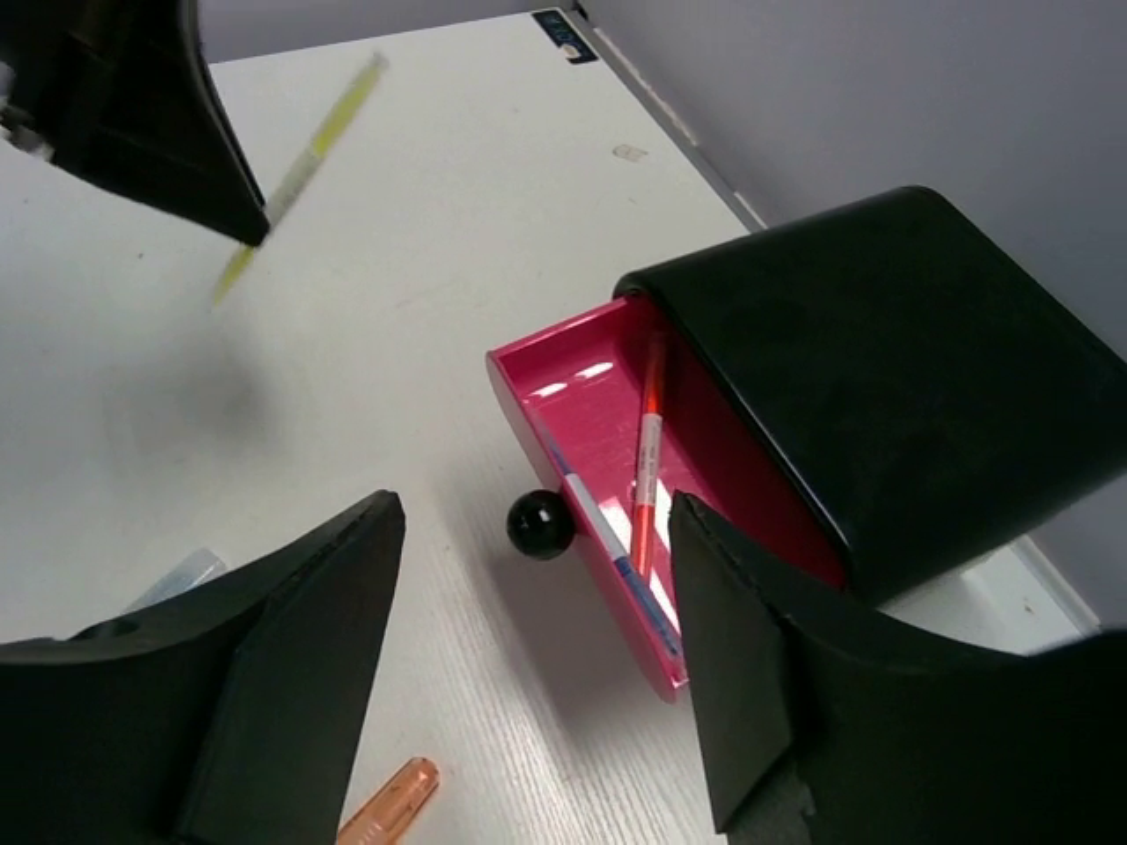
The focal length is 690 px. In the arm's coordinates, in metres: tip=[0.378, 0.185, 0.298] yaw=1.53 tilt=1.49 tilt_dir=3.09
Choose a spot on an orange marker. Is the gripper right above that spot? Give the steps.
Orange marker: at (390, 814)
Going straight down, the gripper lands at: (495, 747)
Offset right in the picture ≈ -0.052 m
Offset up in the picture ≈ -0.035 m
Picture right, in the arm's axes = (cos(yaw), sin(yaw)) = (cos(1.53), sin(1.53)) = (0.041, 0.999)
Picture up, in the arm's axes = (-sin(yaw), cos(yaw)) = (-0.999, 0.041)
Move = offset right × picture right + offset up × picture up = -0.052 × (0.041, 0.999) + (-0.035) × (-0.999, 0.041) = (0.033, -0.053) m
New position = tip + move = (0.378, 0.185) + (0.033, -0.053) = (0.411, 0.132) m
Length of the move = √(0.033² + (-0.053)²) = 0.062 m
Lined up (within 0.02 m)? 0.062 ≥ 0.02, so no
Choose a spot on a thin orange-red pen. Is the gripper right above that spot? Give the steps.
Thin orange-red pen: at (655, 365)
Going straight down, the gripper lands at: (495, 747)
Offset right in the picture ≈ 0.065 m
Offset up in the picture ≈ 0.152 m
Picture right, in the arm's axes = (cos(yaw), sin(yaw)) = (cos(1.53), sin(1.53)) = (0.041, 0.999)
Picture up, in the arm's axes = (-sin(yaw), cos(yaw)) = (-0.999, 0.041)
Move = offset right × picture right + offset up × picture up = 0.065 × (0.041, 0.999) + 0.152 × (-0.999, 0.041) = (-0.149, 0.071) m
New position = tip + move = (0.378, 0.185) + (-0.149, 0.071) = (0.229, 0.256) m
Length of the move = √((-0.149)² + 0.071²) = 0.165 m
Lined up (within 0.02 m)? 0.165 ≥ 0.02, so no
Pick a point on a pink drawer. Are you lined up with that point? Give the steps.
Pink drawer: at (569, 379)
Going straight down, the gripper lands at: (495, 747)
Offset right in the picture ≈ 0.024 m
Offset up in the picture ≈ 0.152 m
Picture right, in the arm's axes = (cos(yaw), sin(yaw)) = (cos(1.53), sin(1.53)) = (0.041, 0.999)
Picture up, in the arm's axes = (-sin(yaw), cos(yaw)) = (-0.999, 0.041)
Move = offset right × picture right + offset up × picture up = 0.024 × (0.041, 0.999) + 0.152 × (-0.999, 0.041) = (-0.151, 0.030) m
New position = tip + move = (0.378, 0.185) + (-0.151, 0.030) = (0.227, 0.215) m
Length of the move = √((-0.151)² + 0.030²) = 0.154 m
Lined up (within 0.02 m)? 0.154 ≥ 0.02, so no
